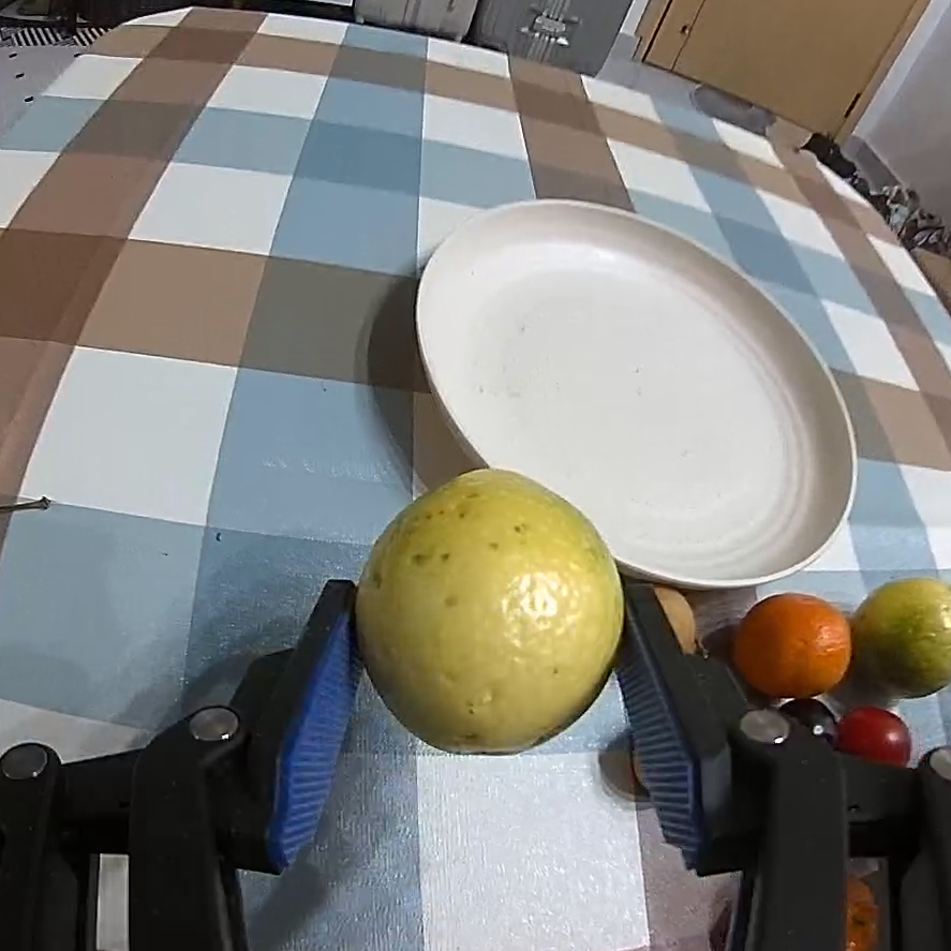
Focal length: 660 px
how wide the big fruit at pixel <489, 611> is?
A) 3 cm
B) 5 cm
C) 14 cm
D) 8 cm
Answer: B
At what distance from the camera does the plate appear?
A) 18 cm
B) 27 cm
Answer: B
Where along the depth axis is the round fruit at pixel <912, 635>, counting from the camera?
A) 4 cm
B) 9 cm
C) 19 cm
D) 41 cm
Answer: C
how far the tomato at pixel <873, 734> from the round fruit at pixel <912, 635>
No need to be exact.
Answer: 4 cm
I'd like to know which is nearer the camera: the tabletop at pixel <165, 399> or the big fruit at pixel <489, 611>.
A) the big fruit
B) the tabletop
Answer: A
